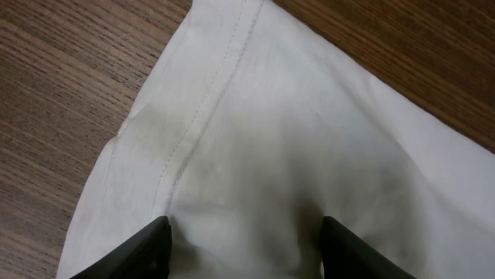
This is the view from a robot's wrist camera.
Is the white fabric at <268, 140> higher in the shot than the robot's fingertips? yes
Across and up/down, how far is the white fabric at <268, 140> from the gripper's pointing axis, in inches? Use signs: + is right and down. (0.4, -1.0)
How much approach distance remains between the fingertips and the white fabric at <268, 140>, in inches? 0.9
